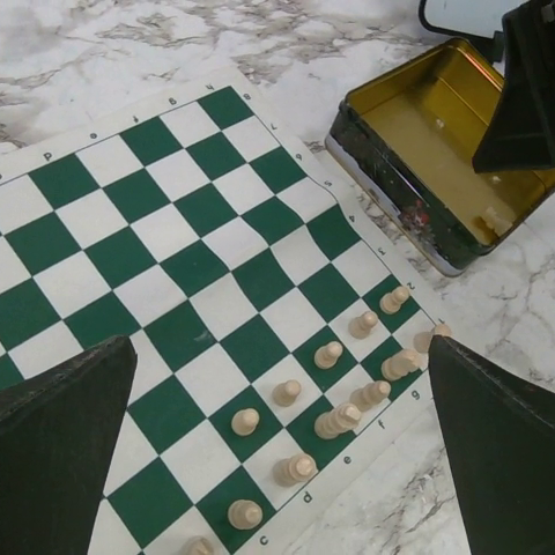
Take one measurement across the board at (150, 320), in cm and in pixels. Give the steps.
Physical size: about 33.2 cm
Endpoints: (22, 150), (306, 525)
Apparent size = sqrt((306 - 22)^2 + (525 - 150)^2) = 470 px
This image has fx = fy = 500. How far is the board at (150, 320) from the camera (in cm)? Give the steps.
Distance from the camera = focal length * physical size / apparent size = 500 * 33.2 / 470 = 35.3 cm
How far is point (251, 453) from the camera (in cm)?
32.5
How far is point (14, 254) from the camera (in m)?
0.336
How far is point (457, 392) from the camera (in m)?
0.123
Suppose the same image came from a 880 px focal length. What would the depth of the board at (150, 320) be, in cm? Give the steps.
Distance from the camera = focal length * physical size / apparent size = 880 * 33.2 / 470 = 62.2 cm
